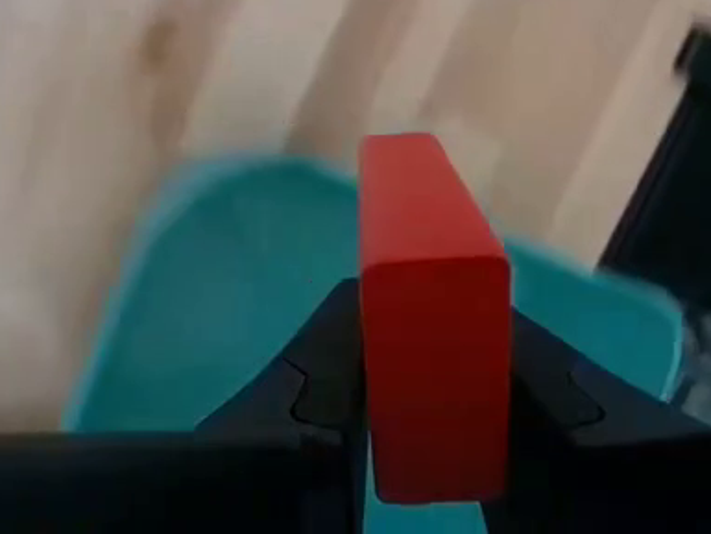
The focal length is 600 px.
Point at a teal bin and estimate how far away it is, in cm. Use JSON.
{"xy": [244, 241], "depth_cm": 22.7}
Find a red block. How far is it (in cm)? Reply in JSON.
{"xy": [434, 281], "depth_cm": 6.2}
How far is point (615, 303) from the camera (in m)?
0.23
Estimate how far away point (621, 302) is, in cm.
22.9
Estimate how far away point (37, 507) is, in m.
0.04
